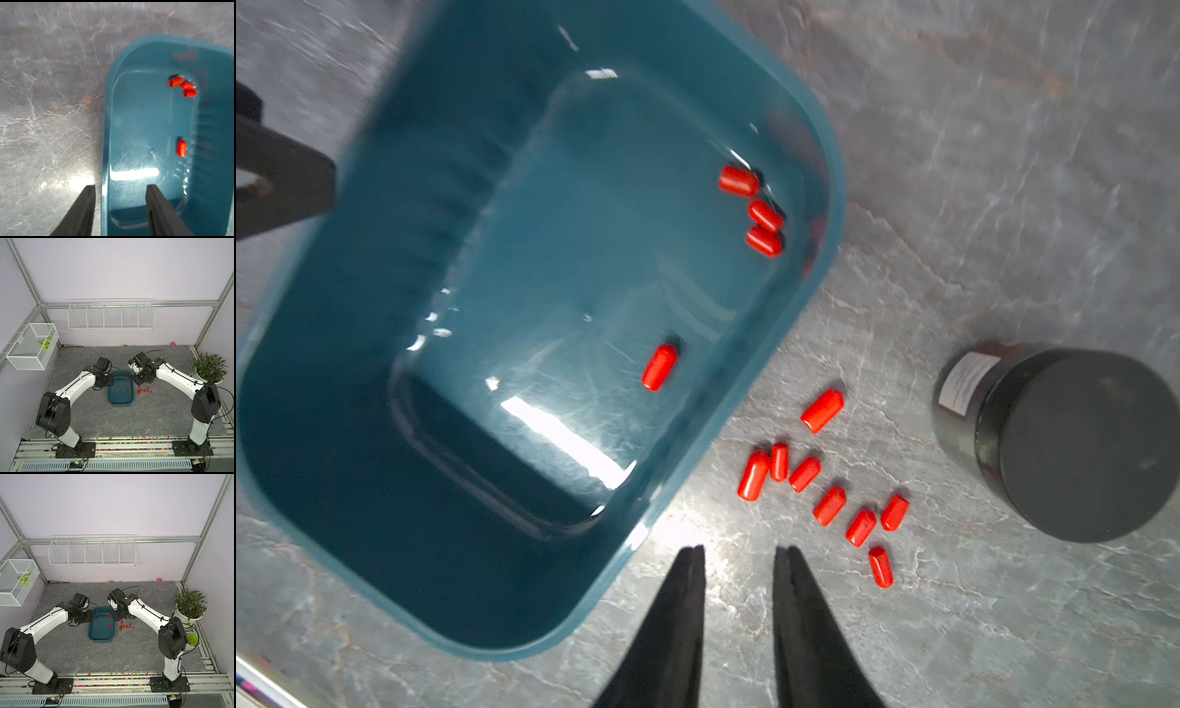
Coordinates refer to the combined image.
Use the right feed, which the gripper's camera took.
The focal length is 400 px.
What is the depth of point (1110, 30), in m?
0.190
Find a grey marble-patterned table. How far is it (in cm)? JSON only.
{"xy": [1088, 617], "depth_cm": 21.4}
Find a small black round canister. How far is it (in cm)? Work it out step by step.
Position in the image: (1088, 445)
Edges: (1048, 533), (1068, 347)
Apparent size = sqrt((1068 - 1048)^2 + (533 - 347)^2) = 187 px
True size ≈ 6.6 cm
Distance from the camera = focal length * true size / apparent size = 400 * 6.6 / 187 = 14.1 cm
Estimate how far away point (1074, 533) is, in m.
0.151
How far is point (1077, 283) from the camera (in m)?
0.200
